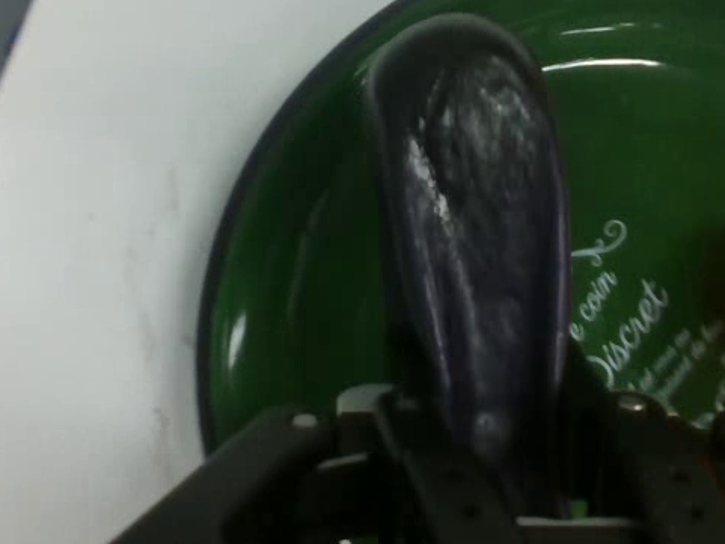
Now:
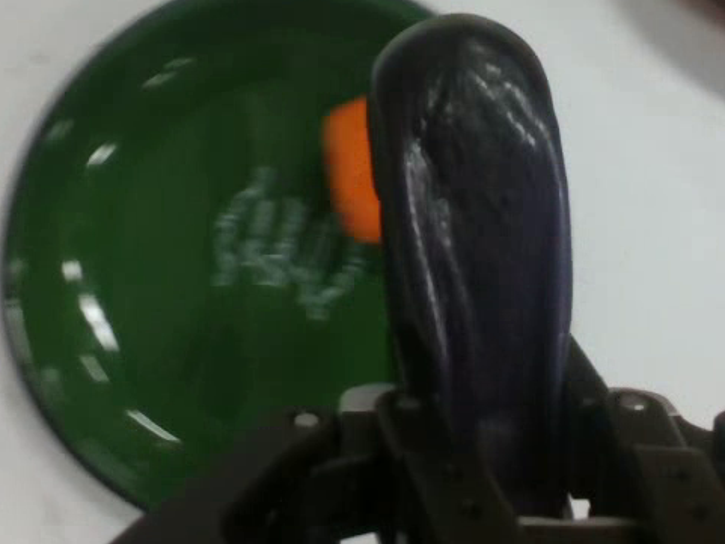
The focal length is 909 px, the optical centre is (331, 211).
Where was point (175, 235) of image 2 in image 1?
hidden
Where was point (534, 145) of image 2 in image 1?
moved
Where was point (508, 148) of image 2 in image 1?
moved
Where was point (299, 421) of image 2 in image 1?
on the gripper
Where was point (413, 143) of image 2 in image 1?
moved
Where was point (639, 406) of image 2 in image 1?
on the gripper
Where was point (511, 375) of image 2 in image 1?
moved
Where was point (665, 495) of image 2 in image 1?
on the gripper
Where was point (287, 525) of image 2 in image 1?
on the gripper
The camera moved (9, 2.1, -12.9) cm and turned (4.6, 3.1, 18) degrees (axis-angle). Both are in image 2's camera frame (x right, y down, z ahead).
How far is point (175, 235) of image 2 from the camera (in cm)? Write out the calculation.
In image 1: hidden, so can't triangulate
Depth ≈ 38.5 cm
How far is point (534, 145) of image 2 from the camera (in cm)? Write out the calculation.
In image 1: it moved, so can't triangulate
Depth ≈ 15.6 cm
